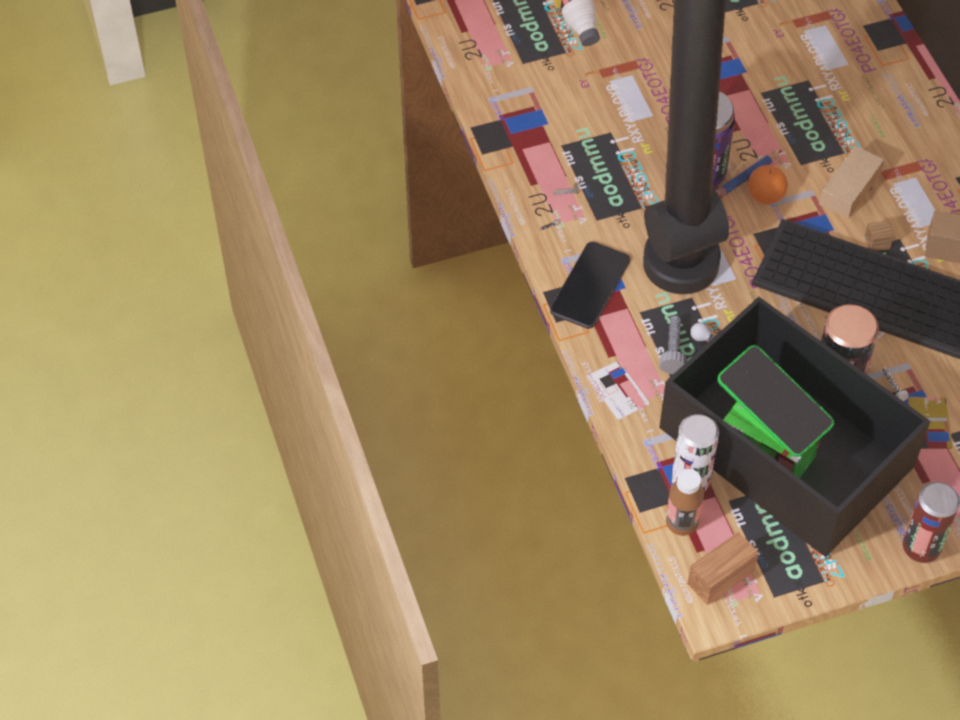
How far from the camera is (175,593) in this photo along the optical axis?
3.527 metres

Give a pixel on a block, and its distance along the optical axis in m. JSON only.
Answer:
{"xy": [722, 568], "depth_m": 2.634}

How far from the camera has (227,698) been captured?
3.413 metres

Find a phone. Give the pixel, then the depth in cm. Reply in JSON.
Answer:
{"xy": [590, 285], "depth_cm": 294.9}

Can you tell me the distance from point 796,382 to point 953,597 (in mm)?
857

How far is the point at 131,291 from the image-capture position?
389.9 cm

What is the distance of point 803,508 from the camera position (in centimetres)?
266.0

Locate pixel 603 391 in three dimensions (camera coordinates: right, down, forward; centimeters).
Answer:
(17.7, 4.5, 285.2)

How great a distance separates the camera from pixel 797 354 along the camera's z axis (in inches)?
110.55

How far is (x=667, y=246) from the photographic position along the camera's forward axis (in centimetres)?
286.3

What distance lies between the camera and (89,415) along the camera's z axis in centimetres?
373.7

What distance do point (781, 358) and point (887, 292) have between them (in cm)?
21.2

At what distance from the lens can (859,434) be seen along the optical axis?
280.8 cm

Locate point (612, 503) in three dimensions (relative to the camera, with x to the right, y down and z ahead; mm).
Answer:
(242, 262, 3627)

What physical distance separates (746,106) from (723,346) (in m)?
0.533

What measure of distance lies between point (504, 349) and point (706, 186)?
1077mm

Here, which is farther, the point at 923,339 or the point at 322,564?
the point at 322,564

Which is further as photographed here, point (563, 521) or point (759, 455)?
point (563, 521)

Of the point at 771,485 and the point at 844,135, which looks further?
the point at 844,135
